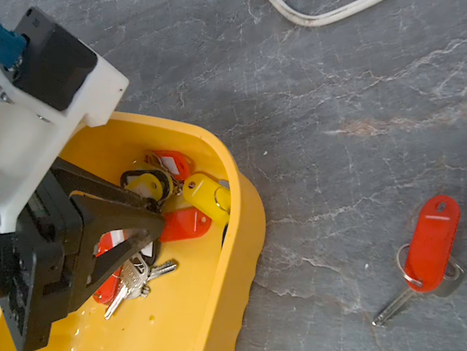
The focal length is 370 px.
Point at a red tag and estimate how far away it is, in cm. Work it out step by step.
Location: (440, 217)
Edge pixels: (418, 291), (445, 196)
Size in the image = √((445 − 418)² + (291 − 196)²) = 99 px
True size ≈ 4.9 cm
Depth = focal length × true size ÷ size in the image = 370 × 4.9 ÷ 99 = 18.3 cm
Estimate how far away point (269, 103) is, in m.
0.274
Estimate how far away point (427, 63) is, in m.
0.227
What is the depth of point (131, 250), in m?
0.249
